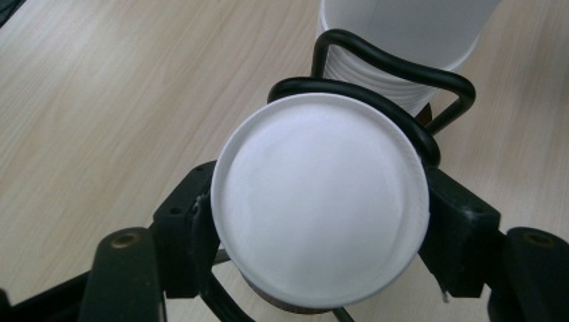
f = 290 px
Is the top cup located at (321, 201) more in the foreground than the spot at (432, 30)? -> yep
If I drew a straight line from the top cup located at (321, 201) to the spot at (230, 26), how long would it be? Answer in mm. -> around 249 mm
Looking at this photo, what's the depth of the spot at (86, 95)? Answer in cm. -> around 25.7 cm
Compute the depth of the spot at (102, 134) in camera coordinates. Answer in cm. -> around 24.6 cm
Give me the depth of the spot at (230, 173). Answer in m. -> around 0.078 m
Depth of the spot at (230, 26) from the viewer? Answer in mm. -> around 272 mm
